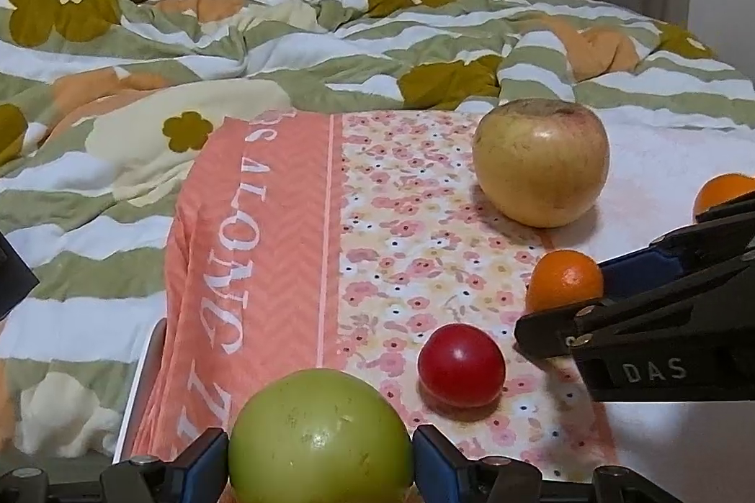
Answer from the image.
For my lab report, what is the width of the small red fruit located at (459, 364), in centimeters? 3.4 cm.
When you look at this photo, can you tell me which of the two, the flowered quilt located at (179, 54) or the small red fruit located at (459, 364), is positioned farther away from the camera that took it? The flowered quilt.
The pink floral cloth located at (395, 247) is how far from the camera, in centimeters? 26.4 cm.
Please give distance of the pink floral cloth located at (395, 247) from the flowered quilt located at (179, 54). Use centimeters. 77.1 cm.
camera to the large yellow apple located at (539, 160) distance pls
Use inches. 9.0 in.
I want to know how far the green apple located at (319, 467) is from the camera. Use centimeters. 13.0 cm.
